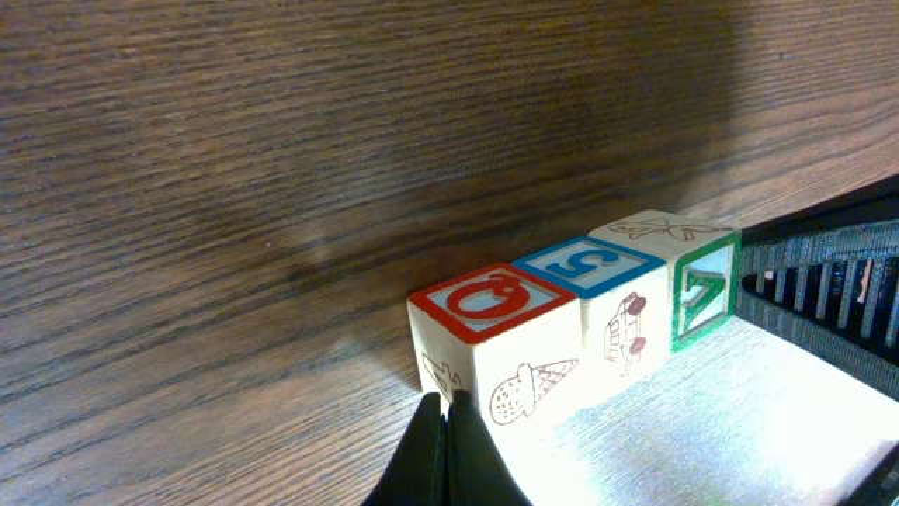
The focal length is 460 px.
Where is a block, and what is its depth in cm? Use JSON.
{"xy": [697, 245], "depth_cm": 12.1}
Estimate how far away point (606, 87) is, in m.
0.129
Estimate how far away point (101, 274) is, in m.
0.080
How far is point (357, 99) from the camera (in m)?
0.096
